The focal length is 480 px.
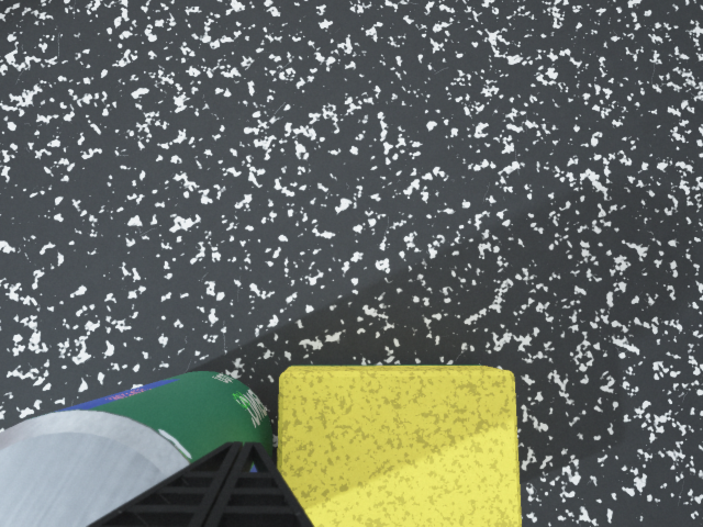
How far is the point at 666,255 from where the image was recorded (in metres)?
0.248

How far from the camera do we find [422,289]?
0.238m

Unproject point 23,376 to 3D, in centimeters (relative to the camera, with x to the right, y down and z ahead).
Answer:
(-15.2, 5.2, 22.2)

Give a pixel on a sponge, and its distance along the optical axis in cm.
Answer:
(401, 445), 18.7 cm

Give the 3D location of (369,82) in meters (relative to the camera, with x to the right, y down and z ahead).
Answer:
(0.010, -0.095, 0.252)

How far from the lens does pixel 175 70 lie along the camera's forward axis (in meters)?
0.247

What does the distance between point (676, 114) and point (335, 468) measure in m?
0.253

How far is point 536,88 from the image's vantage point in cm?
25.7

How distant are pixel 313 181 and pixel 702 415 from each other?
226 millimetres

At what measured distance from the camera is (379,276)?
238 millimetres

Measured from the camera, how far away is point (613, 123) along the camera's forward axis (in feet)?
0.842

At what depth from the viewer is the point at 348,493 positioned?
18.4cm

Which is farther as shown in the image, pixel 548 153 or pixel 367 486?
pixel 548 153

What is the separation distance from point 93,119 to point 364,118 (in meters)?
0.137

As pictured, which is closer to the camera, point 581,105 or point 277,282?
point 277,282

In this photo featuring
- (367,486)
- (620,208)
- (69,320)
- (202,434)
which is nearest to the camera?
(202,434)

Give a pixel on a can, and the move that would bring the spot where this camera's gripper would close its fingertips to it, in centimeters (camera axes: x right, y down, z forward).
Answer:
(121, 447), offset (-2.6, -0.3, -0.5)

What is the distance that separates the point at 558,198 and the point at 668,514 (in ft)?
0.530

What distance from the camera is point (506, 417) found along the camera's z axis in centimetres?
19.1
